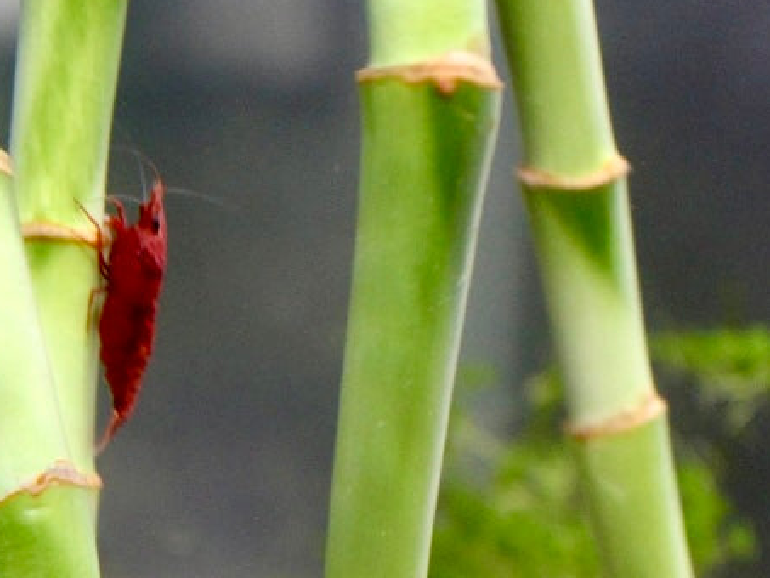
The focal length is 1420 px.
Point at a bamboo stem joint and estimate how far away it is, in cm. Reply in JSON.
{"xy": [439, 72], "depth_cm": 10.0}
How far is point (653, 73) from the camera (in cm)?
19.2
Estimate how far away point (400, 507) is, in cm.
11.0
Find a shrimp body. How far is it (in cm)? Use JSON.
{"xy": [130, 300], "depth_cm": 12.8}
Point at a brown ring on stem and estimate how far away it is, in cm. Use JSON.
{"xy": [38, 487], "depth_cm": 10.3}
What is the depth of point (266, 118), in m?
0.190
